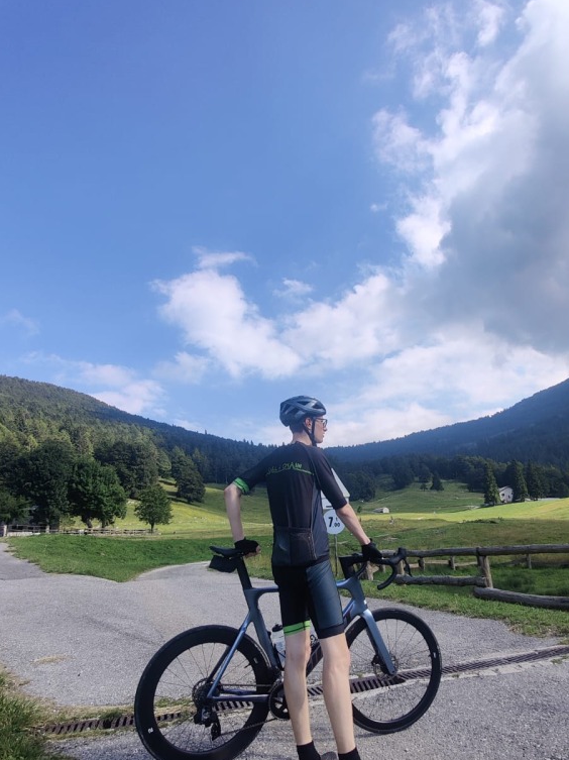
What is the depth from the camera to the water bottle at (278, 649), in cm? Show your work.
Opposite edges: (274, 625), (284, 667)
True size parallel to the image plane: about 35.2 cm
Size in pixels = sqrt((284 - 274)^2 + (667 - 625)^2) = 43 px
Focal length: about 500 px
Distance from the camera = focal length * true size / size in pixels = 500 * 35.2 / 43 = 409.3 cm
